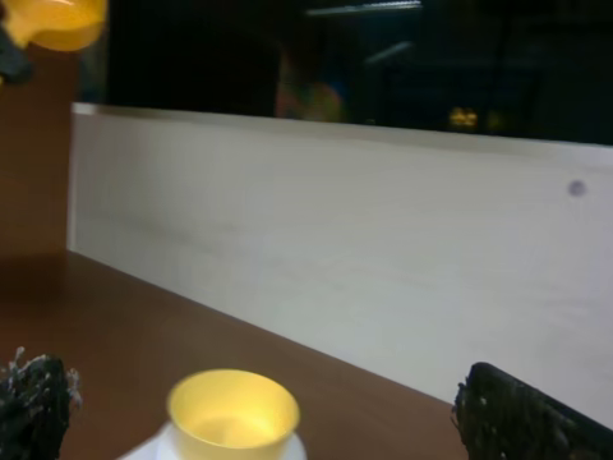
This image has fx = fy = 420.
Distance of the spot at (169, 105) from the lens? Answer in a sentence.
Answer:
The image puts the spot at (169, 105) at a depth of 92.2 centimeters.
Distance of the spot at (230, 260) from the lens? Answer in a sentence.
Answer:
The image puts the spot at (230, 260) at a depth of 80.8 centimeters.
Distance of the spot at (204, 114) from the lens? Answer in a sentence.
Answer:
The image puts the spot at (204, 114) at a depth of 81.6 centimeters.
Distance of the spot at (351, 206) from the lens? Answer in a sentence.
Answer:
The image puts the spot at (351, 206) at a depth of 68.2 centimeters.
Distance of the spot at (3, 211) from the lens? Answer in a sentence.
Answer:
The image puts the spot at (3, 211) at a depth of 89.1 centimeters.
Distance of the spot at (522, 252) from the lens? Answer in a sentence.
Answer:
The image puts the spot at (522, 252) at a depth of 57.6 centimeters.
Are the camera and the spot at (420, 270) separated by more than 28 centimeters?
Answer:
Yes
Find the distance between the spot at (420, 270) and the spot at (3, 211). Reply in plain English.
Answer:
Straight-line distance, the spot at (420, 270) to the spot at (3, 211): 91.0 centimeters.
